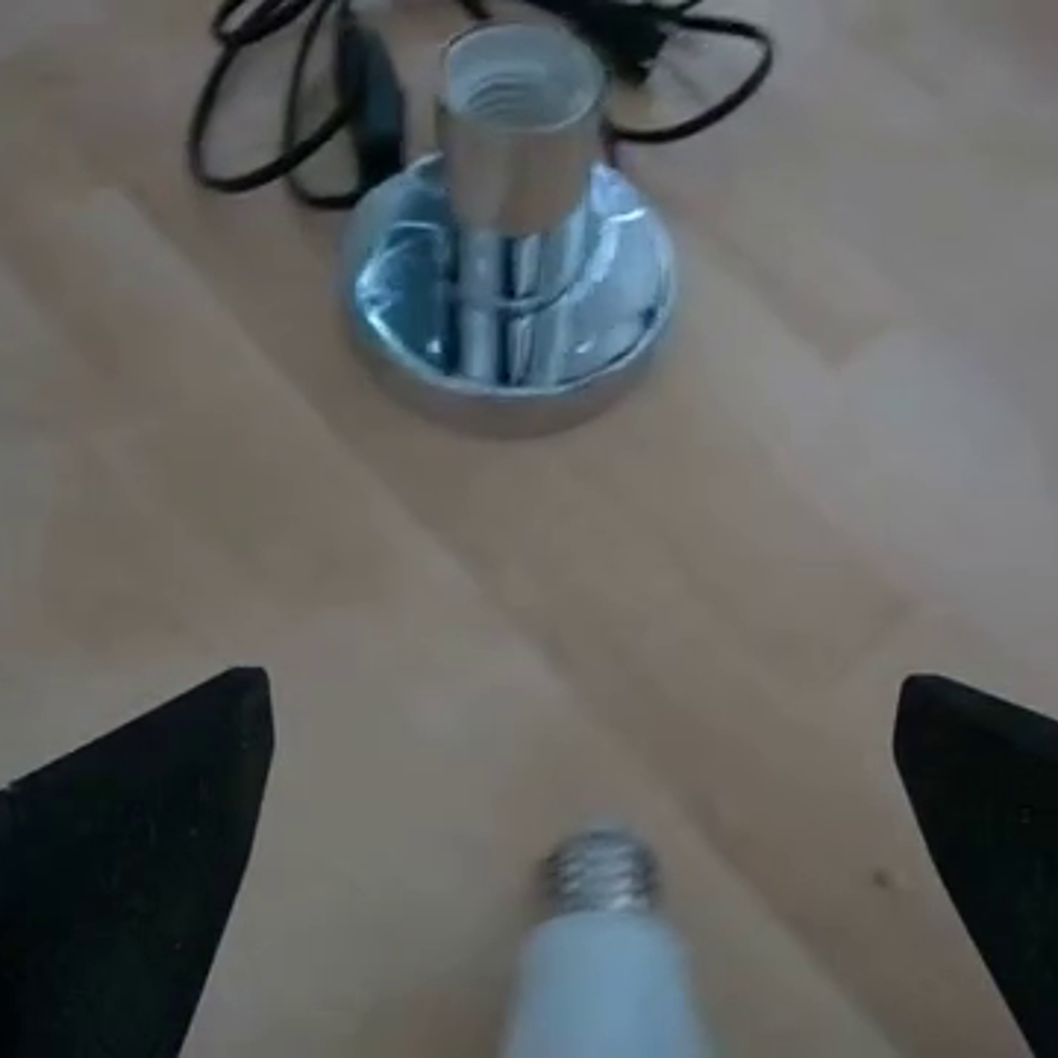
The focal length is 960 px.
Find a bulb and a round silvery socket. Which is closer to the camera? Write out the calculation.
Bulb: pixel (603, 868), depth: about 18.5 cm
Round silvery socket: pixel (512, 307), depth: about 25.8 cm
Compare the depths: 18.5 < 25.8
Answer: bulb
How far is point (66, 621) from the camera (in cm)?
23.2
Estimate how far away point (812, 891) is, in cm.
21.3
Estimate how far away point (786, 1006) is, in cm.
20.2
